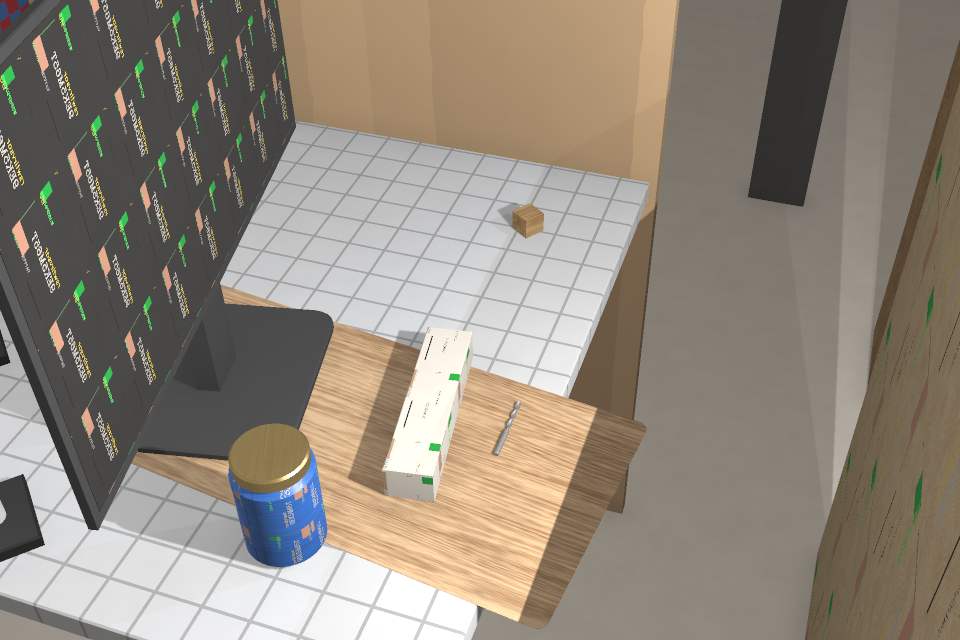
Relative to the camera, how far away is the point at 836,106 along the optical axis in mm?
2819

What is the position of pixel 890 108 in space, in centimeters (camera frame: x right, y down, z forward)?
(104.9, -54.0, 280.7)

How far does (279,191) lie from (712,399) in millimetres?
985

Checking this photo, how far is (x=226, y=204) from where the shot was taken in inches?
42.03

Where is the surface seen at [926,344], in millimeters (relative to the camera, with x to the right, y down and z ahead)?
(416, 23, 1025)

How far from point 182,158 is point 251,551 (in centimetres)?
34.7

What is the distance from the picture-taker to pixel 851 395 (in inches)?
80.31

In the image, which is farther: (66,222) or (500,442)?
(500,442)

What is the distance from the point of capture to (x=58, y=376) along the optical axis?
0.761 metres

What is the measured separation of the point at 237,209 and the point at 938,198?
73.8cm

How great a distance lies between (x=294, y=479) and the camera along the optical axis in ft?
2.959

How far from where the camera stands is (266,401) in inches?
43.60

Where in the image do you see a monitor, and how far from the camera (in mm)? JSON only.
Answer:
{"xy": [145, 229], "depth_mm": 886}

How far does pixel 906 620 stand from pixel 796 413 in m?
1.226

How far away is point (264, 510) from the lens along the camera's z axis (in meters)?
0.909

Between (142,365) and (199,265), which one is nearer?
(142,365)

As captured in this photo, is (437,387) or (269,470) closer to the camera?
(269,470)

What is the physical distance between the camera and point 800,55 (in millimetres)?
2264
